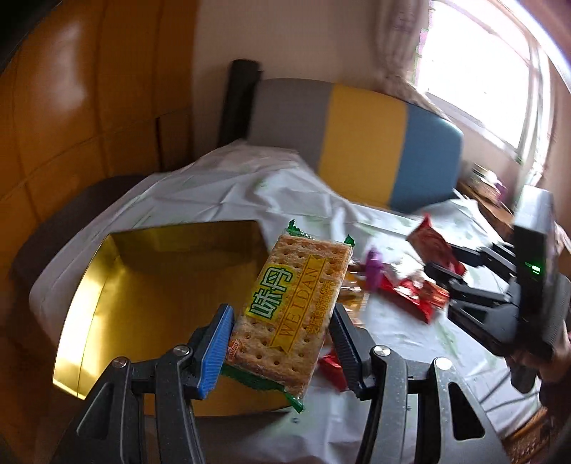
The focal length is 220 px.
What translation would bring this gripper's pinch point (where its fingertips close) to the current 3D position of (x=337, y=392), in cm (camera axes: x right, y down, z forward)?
(6.3, 12.1, 6.6)

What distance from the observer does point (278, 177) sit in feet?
1.811

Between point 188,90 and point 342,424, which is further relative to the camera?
point 188,90

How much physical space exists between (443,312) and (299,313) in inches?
13.16

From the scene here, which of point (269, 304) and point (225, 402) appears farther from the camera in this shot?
point (225, 402)

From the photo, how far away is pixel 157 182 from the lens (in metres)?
0.544

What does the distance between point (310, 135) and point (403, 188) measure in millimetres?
516

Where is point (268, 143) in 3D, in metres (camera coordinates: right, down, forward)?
(-0.059, -0.508, 0.965)

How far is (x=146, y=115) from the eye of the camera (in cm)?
79.0

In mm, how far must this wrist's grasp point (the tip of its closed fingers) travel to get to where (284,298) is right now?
21

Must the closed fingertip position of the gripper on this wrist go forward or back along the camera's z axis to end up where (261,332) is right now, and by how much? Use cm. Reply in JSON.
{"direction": "back", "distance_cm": 2.8}

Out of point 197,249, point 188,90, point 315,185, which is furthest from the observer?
point 188,90

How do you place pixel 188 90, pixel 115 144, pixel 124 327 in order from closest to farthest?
pixel 124 327, pixel 115 144, pixel 188 90

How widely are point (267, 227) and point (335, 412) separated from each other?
32.4 cm

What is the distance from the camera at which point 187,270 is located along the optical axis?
1.036 feet

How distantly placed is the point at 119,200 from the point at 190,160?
1.011 meters

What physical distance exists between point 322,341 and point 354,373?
28 mm

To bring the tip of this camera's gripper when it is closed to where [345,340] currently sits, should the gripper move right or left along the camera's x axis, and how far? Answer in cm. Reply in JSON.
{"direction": "right", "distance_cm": 2.8}

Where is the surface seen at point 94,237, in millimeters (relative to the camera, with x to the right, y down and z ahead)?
(-409, -26, 352)

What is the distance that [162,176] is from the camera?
1.909ft

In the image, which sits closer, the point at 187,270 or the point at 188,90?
the point at 187,270

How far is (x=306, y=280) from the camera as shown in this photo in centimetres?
11.7

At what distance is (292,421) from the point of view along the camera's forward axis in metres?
0.169

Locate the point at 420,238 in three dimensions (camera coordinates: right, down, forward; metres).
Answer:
(0.154, -0.012, 0.205)

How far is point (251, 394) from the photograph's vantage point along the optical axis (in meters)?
0.190

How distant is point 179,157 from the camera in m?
1.198

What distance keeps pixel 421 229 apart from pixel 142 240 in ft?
1.327
